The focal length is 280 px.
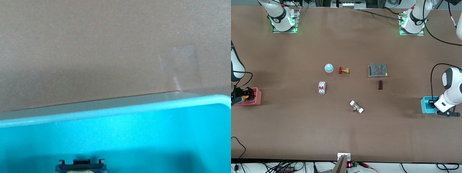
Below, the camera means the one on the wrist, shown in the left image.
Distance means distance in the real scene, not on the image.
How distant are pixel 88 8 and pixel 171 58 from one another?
62 millimetres

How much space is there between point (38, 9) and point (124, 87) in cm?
7.6

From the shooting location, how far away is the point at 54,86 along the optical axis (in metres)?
0.184

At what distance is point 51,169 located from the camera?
0.614 ft

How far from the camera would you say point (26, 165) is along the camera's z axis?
0.187 m

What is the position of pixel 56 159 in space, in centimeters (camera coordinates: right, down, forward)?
(-4.0, 4.9, 18.7)

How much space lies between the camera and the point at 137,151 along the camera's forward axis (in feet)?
0.606

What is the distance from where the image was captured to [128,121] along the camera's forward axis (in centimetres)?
18.2

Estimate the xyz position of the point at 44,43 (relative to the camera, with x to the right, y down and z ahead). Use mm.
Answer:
(-47, -28, 181)

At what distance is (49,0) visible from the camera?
0.178 metres

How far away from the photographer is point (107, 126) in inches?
7.22

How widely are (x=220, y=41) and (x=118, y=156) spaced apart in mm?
99

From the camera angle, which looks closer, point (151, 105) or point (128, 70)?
point (151, 105)

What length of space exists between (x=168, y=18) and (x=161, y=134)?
75mm

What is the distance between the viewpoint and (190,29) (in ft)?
0.584

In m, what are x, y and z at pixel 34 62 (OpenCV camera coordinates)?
(-0.054, -0.016, 0.182)

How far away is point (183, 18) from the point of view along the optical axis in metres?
0.177

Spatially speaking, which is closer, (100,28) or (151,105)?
(151,105)

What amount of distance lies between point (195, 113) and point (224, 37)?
2.05 inches

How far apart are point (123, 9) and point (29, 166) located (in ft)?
0.402
